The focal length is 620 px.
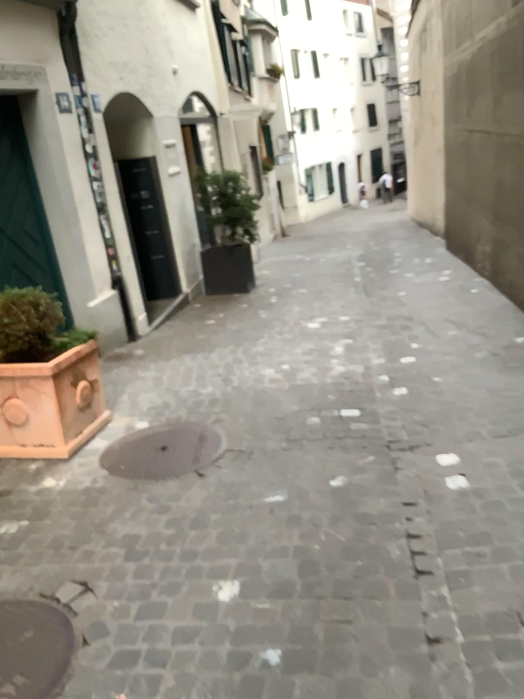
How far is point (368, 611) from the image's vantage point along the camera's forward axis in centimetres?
206

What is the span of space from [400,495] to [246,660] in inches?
42.9

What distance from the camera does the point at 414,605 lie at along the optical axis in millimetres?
2068

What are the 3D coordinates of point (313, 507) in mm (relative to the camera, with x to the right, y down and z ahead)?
(223, 687, 2717)

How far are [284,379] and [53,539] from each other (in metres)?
2.13

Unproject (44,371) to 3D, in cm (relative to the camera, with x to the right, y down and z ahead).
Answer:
(-119, 12, 342)

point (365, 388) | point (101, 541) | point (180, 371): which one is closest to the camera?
point (101, 541)

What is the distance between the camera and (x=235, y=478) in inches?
121

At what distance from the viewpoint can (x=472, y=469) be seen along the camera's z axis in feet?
9.34

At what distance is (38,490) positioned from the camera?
3175 mm

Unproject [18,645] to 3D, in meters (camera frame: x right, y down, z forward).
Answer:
(-0.82, 1.00, 2.12)

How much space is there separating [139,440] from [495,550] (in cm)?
208

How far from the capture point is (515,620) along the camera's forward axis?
1.95m

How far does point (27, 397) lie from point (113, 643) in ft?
5.85

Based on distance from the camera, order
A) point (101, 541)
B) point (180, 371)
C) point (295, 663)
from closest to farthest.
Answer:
1. point (295, 663)
2. point (101, 541)
3. point (180, 371)

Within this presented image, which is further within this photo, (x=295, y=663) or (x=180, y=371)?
(x=180, y=371)

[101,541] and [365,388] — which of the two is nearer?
[101,541]

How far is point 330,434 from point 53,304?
1808 mm

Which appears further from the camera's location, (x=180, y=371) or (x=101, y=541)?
(x=180, y=371)

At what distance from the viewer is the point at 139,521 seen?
2.76 meters

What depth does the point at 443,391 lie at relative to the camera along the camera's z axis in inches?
151

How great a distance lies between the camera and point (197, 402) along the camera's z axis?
4190 millimetres

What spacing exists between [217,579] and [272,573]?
0.67 feet
